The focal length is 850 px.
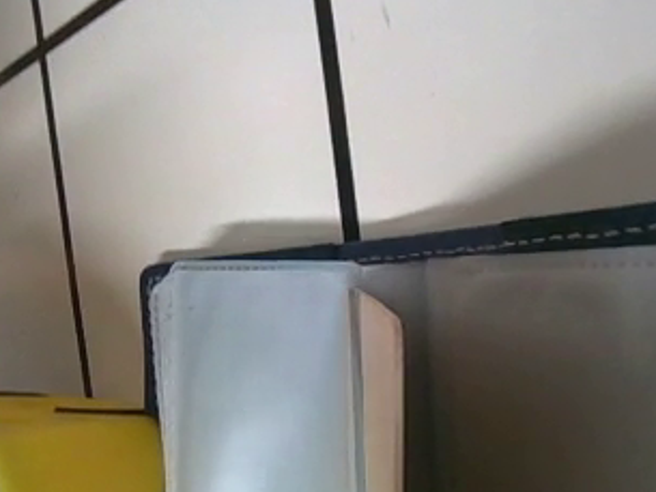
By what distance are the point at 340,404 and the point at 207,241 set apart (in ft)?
0.181

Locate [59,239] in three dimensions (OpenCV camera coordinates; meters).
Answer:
(-0.067, -0.001, 0.218)

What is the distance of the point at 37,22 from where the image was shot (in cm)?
22.0

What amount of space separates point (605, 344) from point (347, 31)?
0.218 feet

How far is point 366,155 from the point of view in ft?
0.451

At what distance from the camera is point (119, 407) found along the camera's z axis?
0.191 m

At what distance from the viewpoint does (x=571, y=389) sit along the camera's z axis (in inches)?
4.24

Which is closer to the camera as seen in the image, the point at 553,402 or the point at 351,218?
the point at 553,402

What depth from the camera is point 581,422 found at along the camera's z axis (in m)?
0.106

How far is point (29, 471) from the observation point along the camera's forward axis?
0.502 ft

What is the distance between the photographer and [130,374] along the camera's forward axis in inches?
7.72

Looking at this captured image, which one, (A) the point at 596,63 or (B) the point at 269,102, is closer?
(A) the point at 596,63

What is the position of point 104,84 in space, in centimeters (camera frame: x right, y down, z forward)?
(-4.9, -3.5, 19.8)

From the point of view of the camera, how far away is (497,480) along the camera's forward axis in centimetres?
11.6

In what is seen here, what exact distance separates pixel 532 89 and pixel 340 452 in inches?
2.35

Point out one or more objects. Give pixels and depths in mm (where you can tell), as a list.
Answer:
- sleeves (263, 471): 140 mm
- tan-gold credit card (381, 450)

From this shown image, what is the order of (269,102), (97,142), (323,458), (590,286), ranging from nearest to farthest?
1. (590,286)
2. (323,458)
3. (269,102)
4. (97,142)

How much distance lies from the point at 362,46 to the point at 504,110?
0.099 feet
